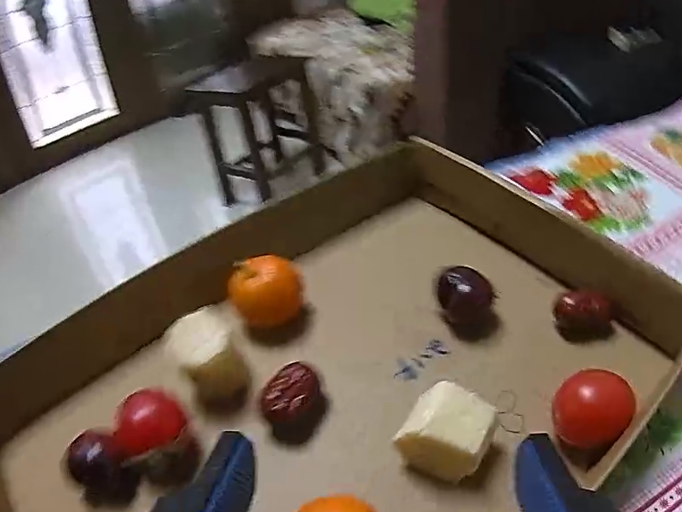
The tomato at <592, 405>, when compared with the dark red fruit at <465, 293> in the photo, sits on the right.
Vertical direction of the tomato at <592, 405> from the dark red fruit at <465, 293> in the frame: down
